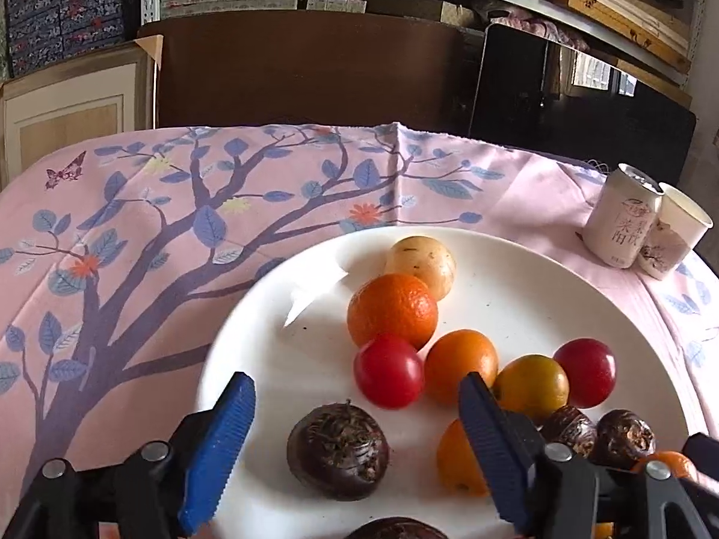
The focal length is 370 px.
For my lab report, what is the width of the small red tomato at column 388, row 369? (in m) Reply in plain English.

To grasp the small red tomato at column 388, row 369, the gripper must open about 0.030 m.

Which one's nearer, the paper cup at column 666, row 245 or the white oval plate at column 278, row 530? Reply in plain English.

Out of the paper cup at column 666, row 245 and the white oval plate at column 278, row 530, closest to the camera is the white oval plate.

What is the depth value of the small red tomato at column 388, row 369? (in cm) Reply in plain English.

The small red tomato at column 388, row 369 appears at a camera distance of 15.6 cm.

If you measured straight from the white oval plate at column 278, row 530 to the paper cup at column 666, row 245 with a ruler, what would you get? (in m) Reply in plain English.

The 3D distance between the white oval plate at column 278, row 530 and the paper cup at column 666, row 245 comes to 0.392 m.

